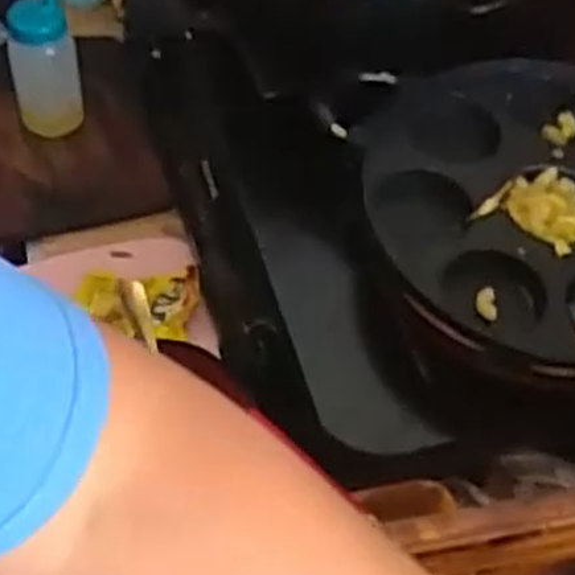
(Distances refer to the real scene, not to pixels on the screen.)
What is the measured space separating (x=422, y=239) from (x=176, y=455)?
0.403m

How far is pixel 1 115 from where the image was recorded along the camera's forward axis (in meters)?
0.928

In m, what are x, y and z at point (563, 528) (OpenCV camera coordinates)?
(0.134, 0.118, 0.488)

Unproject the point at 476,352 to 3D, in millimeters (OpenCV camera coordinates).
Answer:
(123, 43, 655)

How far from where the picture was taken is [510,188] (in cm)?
71.0

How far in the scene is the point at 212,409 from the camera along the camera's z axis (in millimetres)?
345

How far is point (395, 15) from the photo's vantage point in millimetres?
710

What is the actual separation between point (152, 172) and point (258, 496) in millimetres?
648

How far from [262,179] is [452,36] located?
0.608 ft

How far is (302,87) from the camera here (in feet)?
2.544

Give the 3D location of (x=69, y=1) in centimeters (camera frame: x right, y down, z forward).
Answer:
(-24.4, -31.8, 110.2)

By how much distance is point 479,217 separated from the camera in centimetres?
69.9

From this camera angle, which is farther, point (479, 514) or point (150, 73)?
point (150, 73)

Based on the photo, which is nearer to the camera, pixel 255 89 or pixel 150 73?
pixel 255 89

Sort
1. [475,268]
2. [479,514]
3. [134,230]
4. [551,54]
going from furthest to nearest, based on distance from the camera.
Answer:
[134,230], [551,54], [475,268], [479,514]

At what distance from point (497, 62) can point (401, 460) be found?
0.310 m

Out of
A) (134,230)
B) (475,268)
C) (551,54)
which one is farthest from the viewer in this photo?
(134,230)

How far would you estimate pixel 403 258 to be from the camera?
0.693 m

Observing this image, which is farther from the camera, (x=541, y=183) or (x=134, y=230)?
(x=134, y=230)

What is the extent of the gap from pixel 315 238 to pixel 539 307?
18.8 cm

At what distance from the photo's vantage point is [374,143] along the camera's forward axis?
2.416ft

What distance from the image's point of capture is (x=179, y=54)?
2.943 ft

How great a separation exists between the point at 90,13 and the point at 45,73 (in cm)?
19.0
